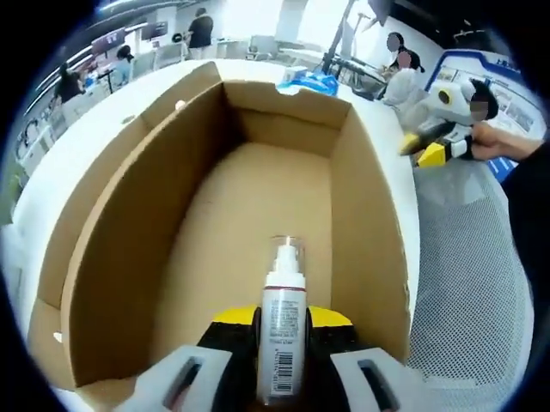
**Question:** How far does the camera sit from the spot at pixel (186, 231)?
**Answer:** Close to 15.3 cm.

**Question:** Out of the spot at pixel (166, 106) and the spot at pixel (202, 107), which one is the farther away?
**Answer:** It's the spot at pixel (166, 106).

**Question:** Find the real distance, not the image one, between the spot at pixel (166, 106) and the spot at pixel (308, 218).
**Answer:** Somewhere around 25.3 cm.

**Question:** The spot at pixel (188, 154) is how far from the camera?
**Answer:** Somewhere near 14.5 cm.

